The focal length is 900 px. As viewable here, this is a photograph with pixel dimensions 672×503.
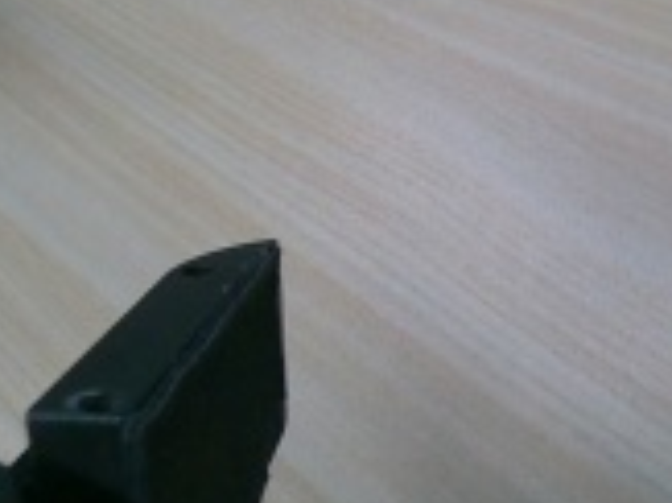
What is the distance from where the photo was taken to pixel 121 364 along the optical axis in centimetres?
7.5

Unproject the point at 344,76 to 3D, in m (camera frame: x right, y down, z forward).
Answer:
(0.002, -0.036, 0.185)

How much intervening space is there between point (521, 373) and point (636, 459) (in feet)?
0.074

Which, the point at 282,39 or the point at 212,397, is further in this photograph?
the point at 282,39

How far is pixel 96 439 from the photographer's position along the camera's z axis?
0.221 feet

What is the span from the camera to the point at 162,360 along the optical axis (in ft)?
0.245

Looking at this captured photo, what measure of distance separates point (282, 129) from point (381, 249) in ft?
0.124

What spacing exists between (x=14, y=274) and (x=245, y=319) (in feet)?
0.363

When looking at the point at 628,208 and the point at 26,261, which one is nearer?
the point at 628,208

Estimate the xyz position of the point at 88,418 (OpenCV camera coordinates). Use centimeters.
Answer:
(-1.7, 1.2, 6.7)

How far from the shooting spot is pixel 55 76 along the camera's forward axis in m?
0.212

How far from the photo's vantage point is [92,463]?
68 mm

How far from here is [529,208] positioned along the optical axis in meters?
0.155

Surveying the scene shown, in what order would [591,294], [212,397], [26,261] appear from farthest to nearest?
[26,261] → [591,294] → [212,397]

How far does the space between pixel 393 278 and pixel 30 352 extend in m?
0.067

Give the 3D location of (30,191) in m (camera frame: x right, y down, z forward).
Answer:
(-0.060, -0.012, 0.194)

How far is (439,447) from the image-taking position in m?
0.137

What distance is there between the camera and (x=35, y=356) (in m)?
0.171

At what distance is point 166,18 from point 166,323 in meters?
0.145

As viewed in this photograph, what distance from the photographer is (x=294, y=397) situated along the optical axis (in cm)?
15.0

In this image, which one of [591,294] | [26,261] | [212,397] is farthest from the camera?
[26,261]

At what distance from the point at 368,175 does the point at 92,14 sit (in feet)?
0.296
